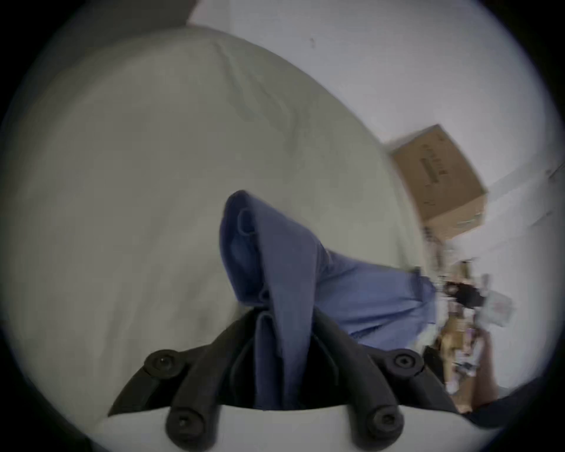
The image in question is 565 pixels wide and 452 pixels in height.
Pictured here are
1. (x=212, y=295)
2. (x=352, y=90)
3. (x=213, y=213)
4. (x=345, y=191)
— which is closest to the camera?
(x=212, y=295)

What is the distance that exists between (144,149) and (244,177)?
0.374 feet

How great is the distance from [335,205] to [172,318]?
249mm

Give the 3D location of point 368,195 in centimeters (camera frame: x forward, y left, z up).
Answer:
(35.6, -20.2, 7.4)

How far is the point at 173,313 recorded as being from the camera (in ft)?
0.304

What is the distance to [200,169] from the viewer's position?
0.481 ft

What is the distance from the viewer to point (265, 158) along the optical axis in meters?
0.203

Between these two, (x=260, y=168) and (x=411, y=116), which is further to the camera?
(x=411, y=116)

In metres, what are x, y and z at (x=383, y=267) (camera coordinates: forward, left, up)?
(0.265, -0.183, -0.073)

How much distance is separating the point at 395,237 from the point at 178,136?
18.64 inches

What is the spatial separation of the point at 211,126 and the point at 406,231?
0.589 metres

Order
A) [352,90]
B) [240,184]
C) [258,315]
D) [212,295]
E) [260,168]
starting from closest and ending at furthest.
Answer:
[258,315] → [212,295] → [240,184] → [260,168] → [352,90]

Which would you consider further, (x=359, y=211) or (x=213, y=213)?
(x=359, y=211)

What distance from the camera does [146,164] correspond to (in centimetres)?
11.5

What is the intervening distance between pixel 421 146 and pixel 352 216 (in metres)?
1.124

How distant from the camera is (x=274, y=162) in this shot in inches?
8.25

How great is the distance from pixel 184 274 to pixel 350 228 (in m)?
0.235

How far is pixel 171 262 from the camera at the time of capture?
0.106m

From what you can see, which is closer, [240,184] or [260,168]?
[240,184]

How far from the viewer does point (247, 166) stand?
0.593 ft

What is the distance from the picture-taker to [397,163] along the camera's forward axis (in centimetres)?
96.5

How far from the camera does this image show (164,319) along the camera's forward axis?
0.286ft

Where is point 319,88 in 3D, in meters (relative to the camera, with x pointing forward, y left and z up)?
(0.636, -0.185, 0.691)
